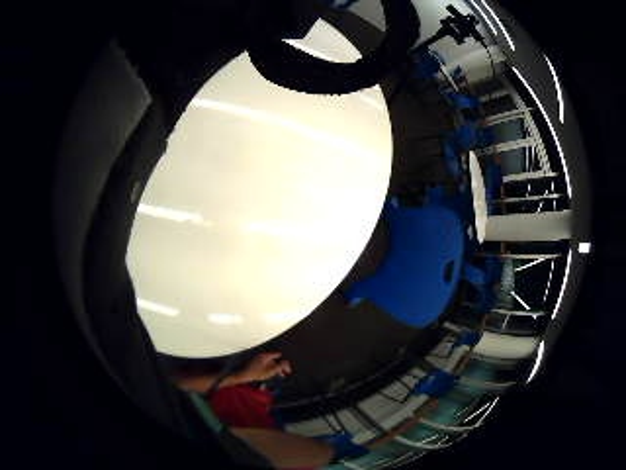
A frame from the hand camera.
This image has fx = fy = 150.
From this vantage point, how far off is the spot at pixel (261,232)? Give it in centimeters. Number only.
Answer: 20.4
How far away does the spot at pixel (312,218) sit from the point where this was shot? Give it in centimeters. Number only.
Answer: 23.6
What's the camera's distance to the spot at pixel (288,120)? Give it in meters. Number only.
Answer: 0.208
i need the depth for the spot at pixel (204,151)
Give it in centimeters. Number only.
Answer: 16.0
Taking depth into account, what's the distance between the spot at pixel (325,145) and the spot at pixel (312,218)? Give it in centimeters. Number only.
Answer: 13.1
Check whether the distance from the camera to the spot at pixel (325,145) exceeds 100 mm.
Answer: Yes
